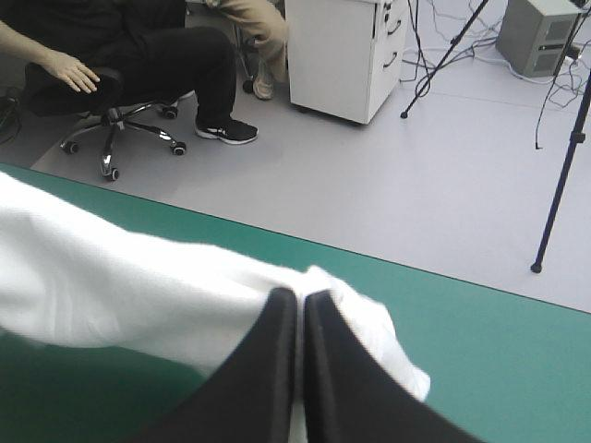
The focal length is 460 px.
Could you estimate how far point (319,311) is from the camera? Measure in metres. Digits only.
0.102
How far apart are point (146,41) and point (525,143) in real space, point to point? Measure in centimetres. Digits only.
160.4
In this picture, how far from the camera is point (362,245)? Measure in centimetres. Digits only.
168.8
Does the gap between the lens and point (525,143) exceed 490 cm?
nope
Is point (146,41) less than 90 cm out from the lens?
nope
